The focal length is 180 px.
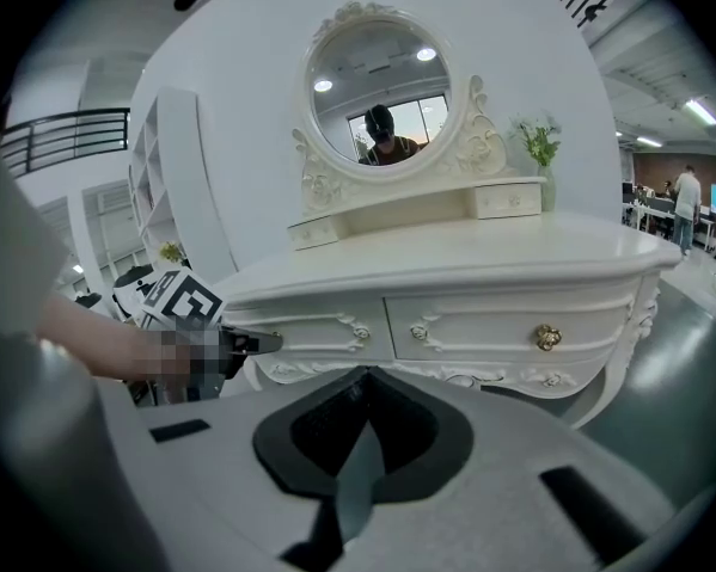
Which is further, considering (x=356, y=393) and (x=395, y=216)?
(x=395, y=216)

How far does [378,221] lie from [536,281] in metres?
0.447

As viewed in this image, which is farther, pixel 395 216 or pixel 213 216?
pixel 213 216

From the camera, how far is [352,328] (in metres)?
0.271

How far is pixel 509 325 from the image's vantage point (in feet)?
0.573

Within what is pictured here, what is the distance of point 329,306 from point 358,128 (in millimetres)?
590

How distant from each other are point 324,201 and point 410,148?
13.03 inches

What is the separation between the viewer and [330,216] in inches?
19.49

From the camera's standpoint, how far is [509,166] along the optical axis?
0.346m

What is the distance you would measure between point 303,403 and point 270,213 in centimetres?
84.4

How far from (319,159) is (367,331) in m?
0.577

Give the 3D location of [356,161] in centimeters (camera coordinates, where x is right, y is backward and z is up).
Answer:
(-0.8, -51.0, 40.0)

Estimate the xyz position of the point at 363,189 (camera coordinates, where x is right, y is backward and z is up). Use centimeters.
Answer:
(1.7, -53.1, 30.9)

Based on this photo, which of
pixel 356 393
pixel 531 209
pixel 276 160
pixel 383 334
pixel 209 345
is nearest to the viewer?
pixel 356 393

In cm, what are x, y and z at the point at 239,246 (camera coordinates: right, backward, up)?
(-66.8, -90.9, 21.7)

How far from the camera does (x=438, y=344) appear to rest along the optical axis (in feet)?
0.756

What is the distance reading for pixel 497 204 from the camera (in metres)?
0.329

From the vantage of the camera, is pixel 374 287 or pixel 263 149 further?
pixel 263 149

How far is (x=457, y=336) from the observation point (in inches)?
8.44

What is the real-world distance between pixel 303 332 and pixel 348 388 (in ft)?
0.793

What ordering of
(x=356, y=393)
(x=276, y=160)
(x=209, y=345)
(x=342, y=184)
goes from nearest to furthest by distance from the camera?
(x=356, y=393) → (x=209, y=345) → (x=342, y=184) → (x=276, y=160)

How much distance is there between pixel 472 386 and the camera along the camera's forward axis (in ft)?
0.764

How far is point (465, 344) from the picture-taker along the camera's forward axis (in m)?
0.215
